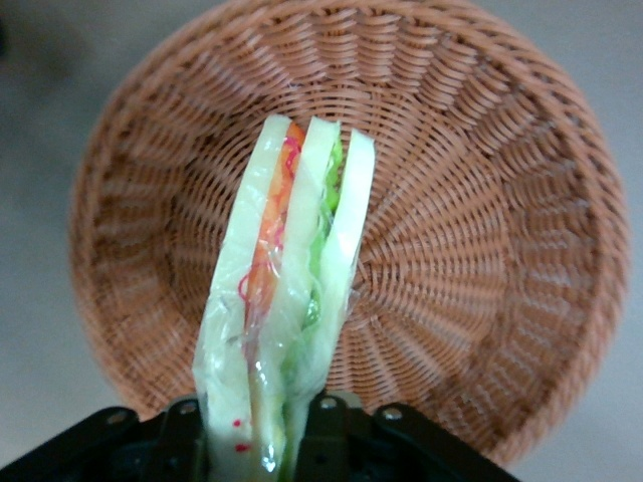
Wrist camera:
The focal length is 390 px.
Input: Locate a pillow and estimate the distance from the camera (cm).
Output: This photo doesn't show any pillow.
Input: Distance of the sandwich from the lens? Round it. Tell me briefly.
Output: The estimated depth of the sandwich from the camera is 13 centimetres.
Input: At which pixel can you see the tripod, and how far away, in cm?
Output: I'd need a view that shows the tripod, and this one doesn't.
